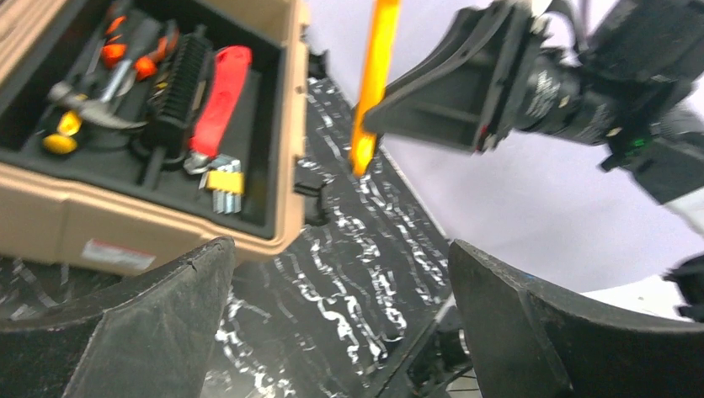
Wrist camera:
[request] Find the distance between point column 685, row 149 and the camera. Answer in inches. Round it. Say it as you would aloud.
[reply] ten inches
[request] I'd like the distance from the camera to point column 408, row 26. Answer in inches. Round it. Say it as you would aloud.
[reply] thirty inches
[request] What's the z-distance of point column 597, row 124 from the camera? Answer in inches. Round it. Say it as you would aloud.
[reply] eleven inches
